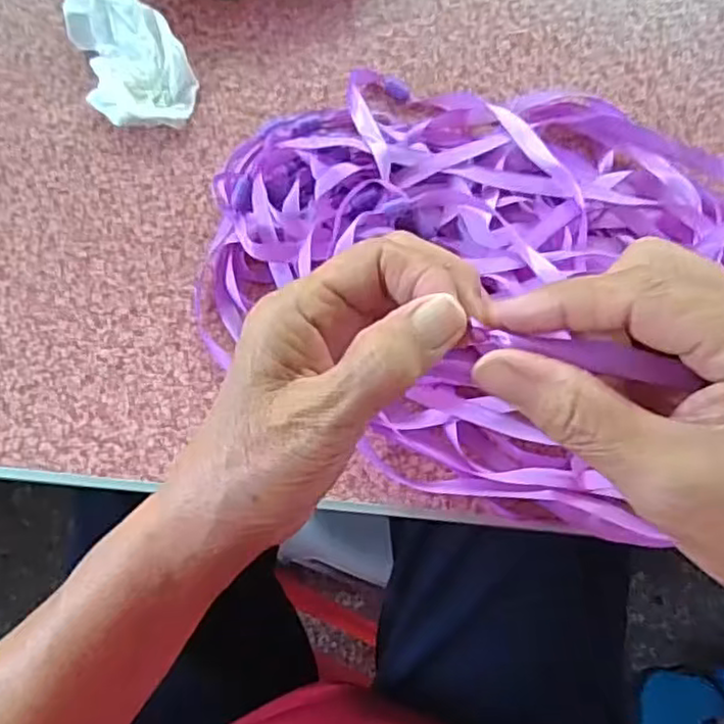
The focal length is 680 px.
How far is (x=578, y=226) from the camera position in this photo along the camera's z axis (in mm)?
368

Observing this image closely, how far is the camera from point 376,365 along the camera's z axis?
208 millimetres

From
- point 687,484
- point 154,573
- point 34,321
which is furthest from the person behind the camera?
point 34,321

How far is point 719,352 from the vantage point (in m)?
0.19

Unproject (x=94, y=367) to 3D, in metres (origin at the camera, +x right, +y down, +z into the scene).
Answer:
(-0.143, 0.003, 0.355)

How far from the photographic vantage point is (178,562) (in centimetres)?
23.7

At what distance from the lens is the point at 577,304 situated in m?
0.21

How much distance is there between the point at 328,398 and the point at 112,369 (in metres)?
0.19

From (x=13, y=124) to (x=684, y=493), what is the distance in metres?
0.39

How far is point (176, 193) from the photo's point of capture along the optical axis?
38.5 centimetres

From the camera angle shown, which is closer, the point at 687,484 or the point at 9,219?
the point at 687,484

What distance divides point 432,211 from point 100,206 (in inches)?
7.23

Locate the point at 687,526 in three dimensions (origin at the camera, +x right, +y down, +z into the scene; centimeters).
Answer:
(9.3, 4.8, 20.0)

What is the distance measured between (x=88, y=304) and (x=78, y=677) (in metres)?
0.19

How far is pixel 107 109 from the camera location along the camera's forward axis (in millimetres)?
385

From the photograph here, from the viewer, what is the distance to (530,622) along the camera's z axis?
0.44 metres

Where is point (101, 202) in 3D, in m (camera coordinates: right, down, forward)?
(-0.147, -0.088, 0.379)

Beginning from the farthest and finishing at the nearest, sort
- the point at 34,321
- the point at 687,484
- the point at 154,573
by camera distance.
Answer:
the point at 34,321 > the point at 154,573 > the point at 687,484

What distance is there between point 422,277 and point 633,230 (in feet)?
0.67

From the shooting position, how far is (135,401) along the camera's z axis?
0.35m

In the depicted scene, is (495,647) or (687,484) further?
(495,647)

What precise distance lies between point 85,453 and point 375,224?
0.19 metres
